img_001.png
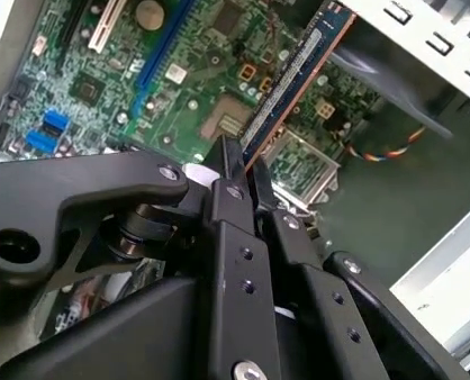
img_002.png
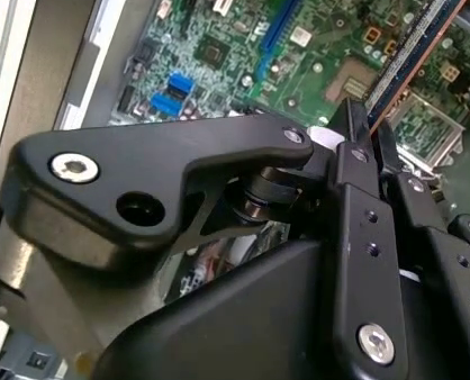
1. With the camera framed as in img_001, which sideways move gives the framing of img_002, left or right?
Left.
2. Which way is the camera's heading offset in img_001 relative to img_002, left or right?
Right.
